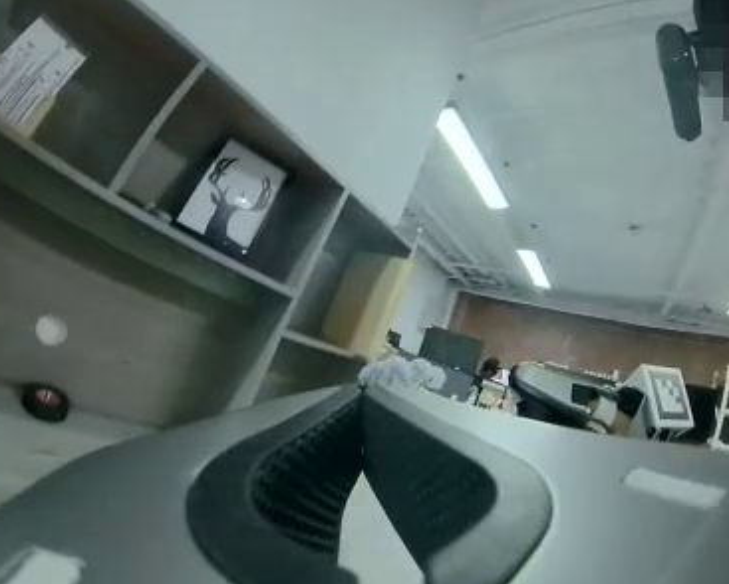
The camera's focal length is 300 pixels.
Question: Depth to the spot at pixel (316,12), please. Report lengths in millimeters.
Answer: Roughly 516 millimeters from the viewpoint.

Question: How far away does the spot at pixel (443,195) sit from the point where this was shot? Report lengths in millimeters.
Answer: Around 3394 millimeters.

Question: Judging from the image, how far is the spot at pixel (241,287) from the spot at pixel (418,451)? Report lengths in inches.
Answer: It comes to 20.4 inches.

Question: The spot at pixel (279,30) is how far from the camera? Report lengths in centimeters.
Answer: Depth: 47.5 centimeters.

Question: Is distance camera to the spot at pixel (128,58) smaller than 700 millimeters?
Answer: Yes.

